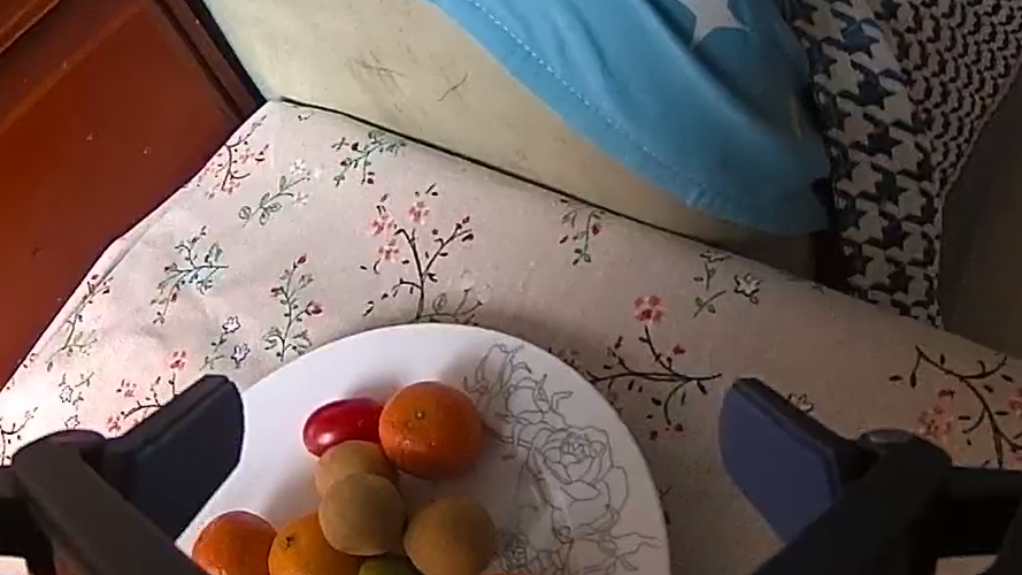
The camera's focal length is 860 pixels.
The horizontal direction the floral cloth seen at column 322, row 227 must move in the image to reach the white plate seen at column 565, row 487 is right.
Sliding the floral cloth seen at column 322, row 227 over to the white plate seen at column 565, row 487 would move it in the image in this vertical direction: down.
Given the location of the orange seen at column 431, row 434, the move that brings the floral cloth seen at column 322, row 227 there in camera terms is 6 centimeters right, 6 centimeters down and 13 centimeters back.
